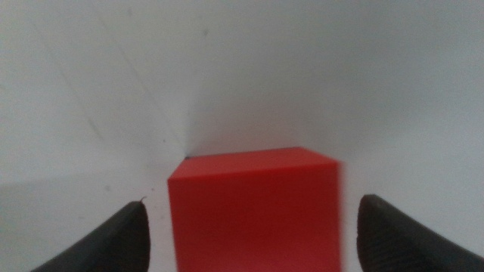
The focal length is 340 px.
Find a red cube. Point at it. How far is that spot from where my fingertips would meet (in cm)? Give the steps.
Where the fingertips would meet: at (256, 219), depth ≈ 11.9 cm
Red cube: at (253, 207), depth ≈ 10.8 cm
Ahead = object depth - fingertip depth = 10.8 - 11.9 = -1.1 cm
Right of the fingertips ≈ -0.1 cm
Down from the fingertips ≈ -0.7 cm
Total distance = √(ahead² + right² + down²) = √((-1.1)² + (-0.1)² + (-0.7)²) = 1.3 cm
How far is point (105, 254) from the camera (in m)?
0.09
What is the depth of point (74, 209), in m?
0.15
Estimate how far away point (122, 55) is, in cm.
14.3
